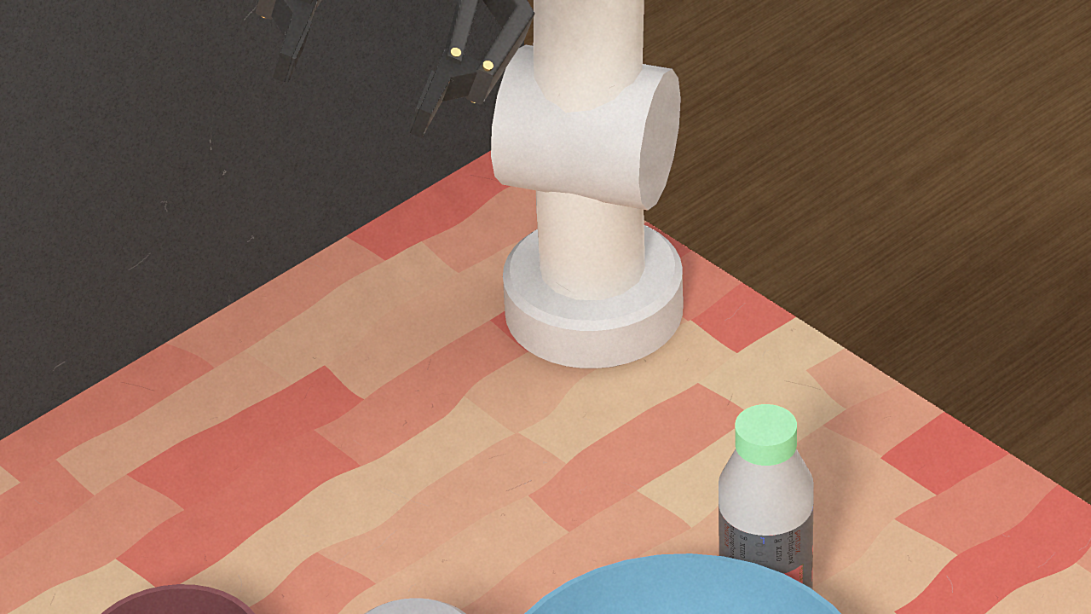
sensor-to-bottle seen at (767, 495) distance = 5.6 ft.
the spot at (425, 100) camera range = 5.0 ft.
the spot at (786, 584) depth = 5.7 ft.
the spot at (326, 375) range from camera = 6.4 ft.
the spot at (496, 489) range from camera = 6.1 ft.
distance camera to the spot at (567, 183) = 6.1 ft.
